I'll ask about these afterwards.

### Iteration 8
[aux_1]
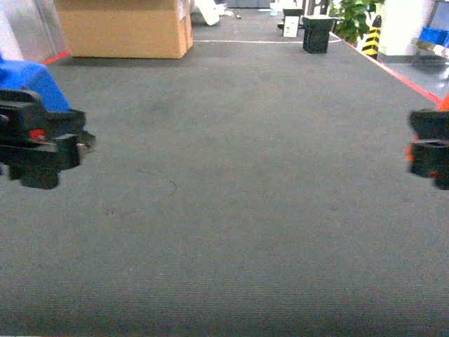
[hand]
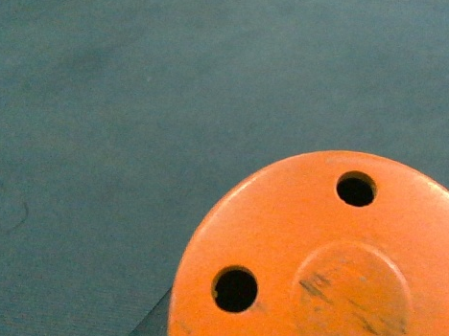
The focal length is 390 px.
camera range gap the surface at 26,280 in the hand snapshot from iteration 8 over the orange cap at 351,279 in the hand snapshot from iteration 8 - 0.27 meters

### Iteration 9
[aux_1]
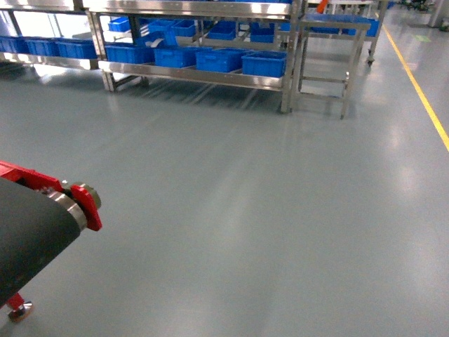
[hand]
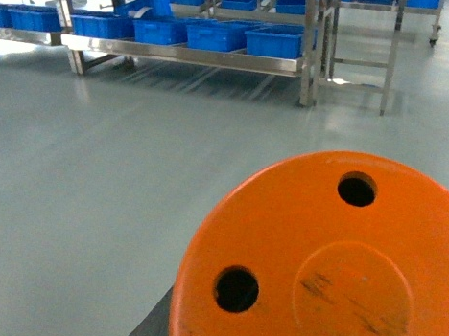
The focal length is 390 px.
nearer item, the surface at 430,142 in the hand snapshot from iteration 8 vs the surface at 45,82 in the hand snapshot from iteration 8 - the surface at 430,142 in the hand snapshot from iteration 8
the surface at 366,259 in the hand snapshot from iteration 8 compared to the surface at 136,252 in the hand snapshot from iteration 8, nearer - the surface at 366,259 in the hand snapshot from iteration 8
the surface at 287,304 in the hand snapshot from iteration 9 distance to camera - 0.07 meters
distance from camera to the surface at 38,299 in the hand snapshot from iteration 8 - 0.33 meters
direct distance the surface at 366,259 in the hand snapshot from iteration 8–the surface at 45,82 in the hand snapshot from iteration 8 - 0.63 meters
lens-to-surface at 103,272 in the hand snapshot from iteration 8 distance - 0.34 meters
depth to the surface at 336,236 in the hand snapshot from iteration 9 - 0.08 meters
